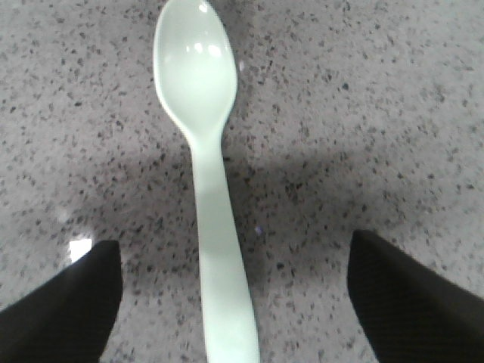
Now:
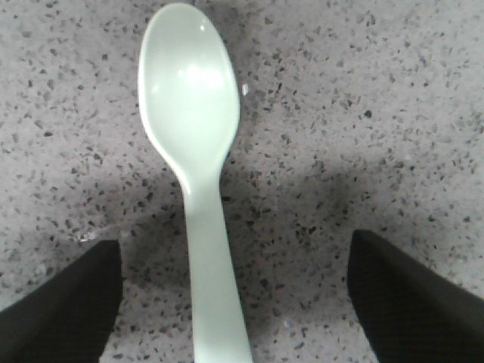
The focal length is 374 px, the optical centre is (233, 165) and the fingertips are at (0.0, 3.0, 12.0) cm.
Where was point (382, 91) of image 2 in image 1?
[357, 66]
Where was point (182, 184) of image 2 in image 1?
[190, 147]
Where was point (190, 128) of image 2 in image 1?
[196, 97]
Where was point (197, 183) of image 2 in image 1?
[203, 145]
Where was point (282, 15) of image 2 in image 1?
[272, 3]
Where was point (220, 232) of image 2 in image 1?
[223, 190]
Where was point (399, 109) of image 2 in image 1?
[371, 82]
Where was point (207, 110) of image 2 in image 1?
[210, 82]
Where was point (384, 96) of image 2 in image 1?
[359, 71]
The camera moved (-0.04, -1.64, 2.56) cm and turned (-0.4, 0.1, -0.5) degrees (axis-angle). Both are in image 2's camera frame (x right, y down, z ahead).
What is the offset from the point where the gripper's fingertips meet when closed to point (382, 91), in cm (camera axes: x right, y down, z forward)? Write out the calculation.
In image 1: (357, 66)
Lens distortion: small
Without the rotation = (357, 66) rotated by (0.4, -0.1, 0.5) degrees = (357, 64)
Parallax in y = 64 - 91 = -27 px
Pixels from centre = 64 - 165 = -101 px
Depth = (focal length × move down - pixels from centre × move ahead) / parallax = (374 × (-1.64) - (-101) × 2.56) / (-27) = (-613.36 - (-258.56)) / (-27) = -354.8 / (-27) = 13.1 cm
Right of the camera = (x - centre x) × depth / focal length = (382 - 233) × 13.1 / 374 = 5.2 cm
Down from the camera = (y - centre y) × depth / focal length = (91 - 165) × 13.1 / 374 = -2.6 cm
Offset = (right, down, depth) - fingertips = (5.2, -2.6, 13.1) - (0.0, 3.0, 12.0) = (5.2, -5.6, 1.1) cm
Between the fingers? no
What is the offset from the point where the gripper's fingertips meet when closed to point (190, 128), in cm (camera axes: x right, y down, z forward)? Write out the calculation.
In image 1: (196, 97)
Lens distortion: small
Without the rotation = (196, 97) rotated by (0.4, -0.1, 0.5) degrees = (196, 94)
Parallax in y = 94 - 128 = -34 px
Pixels from centre = 94 - 165 = -71 px
Depth = (focal length × move down - pixels from centre × move ahead) / parallax = (374 × (-1.64) - (-71) × 2.56) / (-34) = (-613.36 - (-181.76)) / (-34) = -431.6 / (-34) = 12.7 cm
Right of the camera = (x - centre x) × depth / focal length = (190 - 233) × 12.7 / 374 = -1.5 cm
Down from the camera = (y - centre y) × depth / focal length = (128 - 165) × 12.7 / 374 = -1.3 cm
Offset = (right, down, depth) - fingertips = (-1.5, -1.3, 12.7) - (0.0, 3.0, 12.0) = (-1.5, -4.3, 0.7) cm
Between the fingers? no
